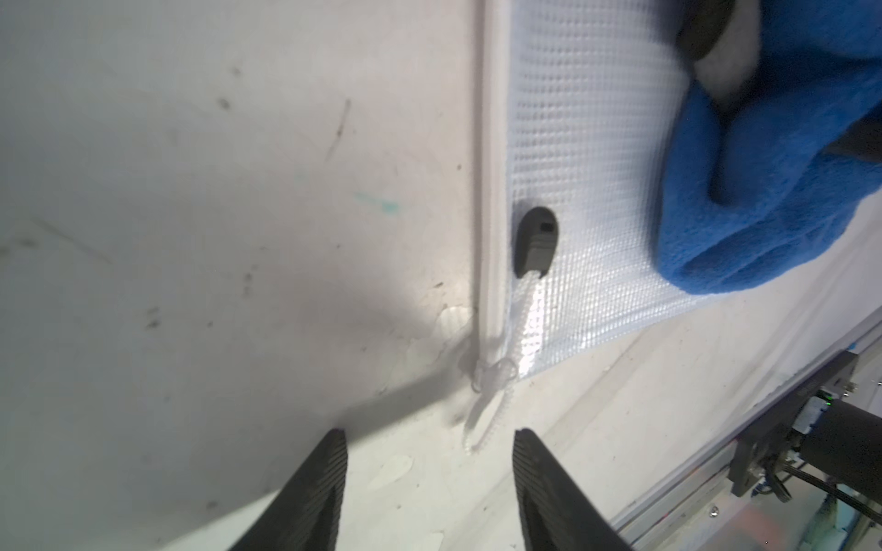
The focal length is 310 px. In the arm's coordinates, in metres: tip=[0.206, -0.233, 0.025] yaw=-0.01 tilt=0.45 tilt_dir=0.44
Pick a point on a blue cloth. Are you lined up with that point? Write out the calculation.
Blue cloth: pixel (760, 198)
Going straight down, the gripper lands at: (422, 418)
Offset right in the image ≈ 0.094 m
Offset up in the image ≈ 0.069 m
Image right, in the arm's axes = (cos(yaw), sin(yaw)) = (cos(-0.01), sin(-0.01)) = (1.000, -0.010)
Image up, in the arm's axes = (-sin(yaw), cos(yaw)) = (0.010, 1.000)
Move = offset right × image right + offset up × image up = 0.094 × (1.000, -0.010) + 0.069 × (0.010, 1.000) = (0.095, 0.068) m
Goal = tip + move = (0.206, -0.233) + (0.095, 0.068) = (0.301, -0.165) m
Length of the move = √(0.095² + 0.068²) = 0.117 m
Lined up (within 0.02 m)? 0.117 ≥ 0.02, so no
